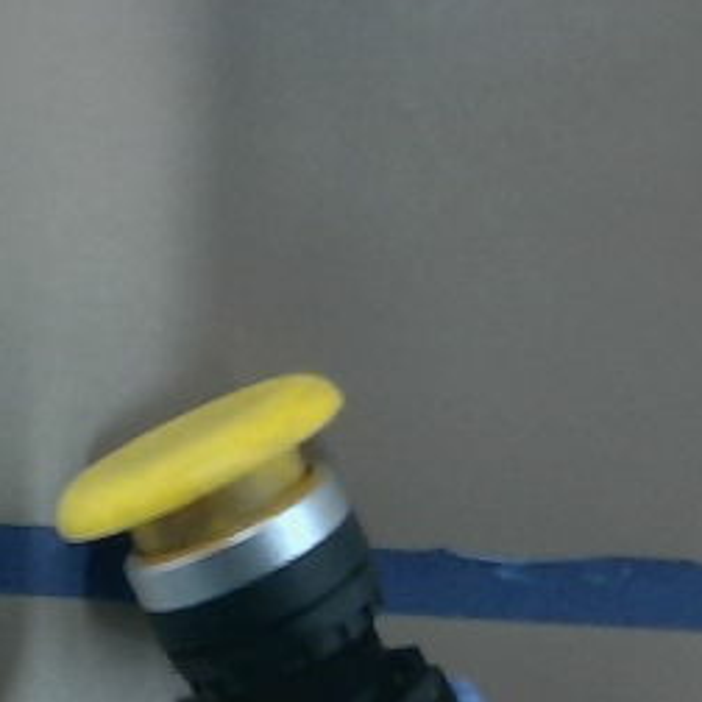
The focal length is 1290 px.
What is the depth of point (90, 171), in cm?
18.3
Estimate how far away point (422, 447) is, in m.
0.182
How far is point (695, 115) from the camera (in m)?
0.180
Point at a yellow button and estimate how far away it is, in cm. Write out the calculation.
Pixel: (257, 424)
Edges: (59, 523), (335, 385)
Apparent span = √((335 - 59)² + (523 - 385)²) = 309 px
Physical span ≈ 3.8 cm
Depth = focal length · physical span / apparent span = 1290 · 3.8 / 309 = 15.9 cm
